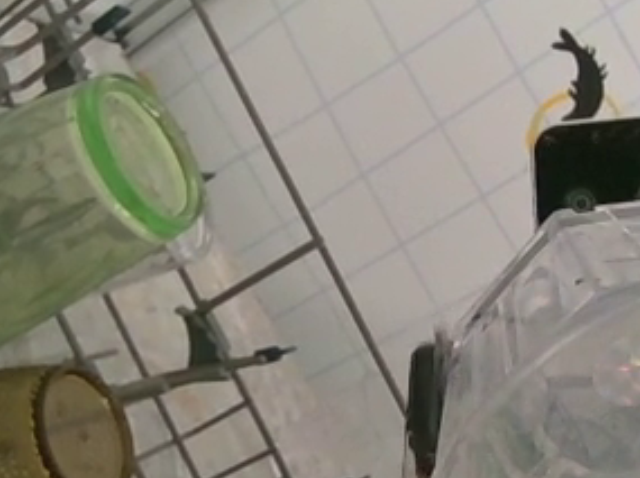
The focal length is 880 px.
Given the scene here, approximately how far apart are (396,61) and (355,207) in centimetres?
13.3

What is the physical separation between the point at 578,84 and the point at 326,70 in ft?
0.733

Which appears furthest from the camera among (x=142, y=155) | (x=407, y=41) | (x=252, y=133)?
(x=252, y=133)

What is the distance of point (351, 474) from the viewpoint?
2.384 feet

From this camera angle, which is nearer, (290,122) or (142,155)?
(142,155)

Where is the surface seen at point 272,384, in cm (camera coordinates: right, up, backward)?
(-3.6, -11.5, -69.5)

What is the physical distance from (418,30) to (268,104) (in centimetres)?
15.4

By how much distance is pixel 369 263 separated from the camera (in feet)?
2.645

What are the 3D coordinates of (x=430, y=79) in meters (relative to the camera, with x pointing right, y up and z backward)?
(0.097, 0.138, -0.777)

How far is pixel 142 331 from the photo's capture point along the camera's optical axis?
1.923ft

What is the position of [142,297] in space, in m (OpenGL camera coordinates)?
(-0.118, -0.040, -0.608)

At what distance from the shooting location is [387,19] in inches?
30.96

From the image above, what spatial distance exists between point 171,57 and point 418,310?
333mm

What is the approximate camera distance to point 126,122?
313mm

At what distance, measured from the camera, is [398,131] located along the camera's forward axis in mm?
789

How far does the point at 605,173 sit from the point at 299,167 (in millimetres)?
610

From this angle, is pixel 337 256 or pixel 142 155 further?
pixel 337 256

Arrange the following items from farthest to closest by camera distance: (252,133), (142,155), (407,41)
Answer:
(252,133) > (407,41) > (142,155)

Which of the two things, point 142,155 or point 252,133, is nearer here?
point 142,155

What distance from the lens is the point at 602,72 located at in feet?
2.385

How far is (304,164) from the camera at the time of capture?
0.822 meters

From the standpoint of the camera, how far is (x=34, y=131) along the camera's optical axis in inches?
11.66

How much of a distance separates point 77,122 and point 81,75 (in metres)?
0.239
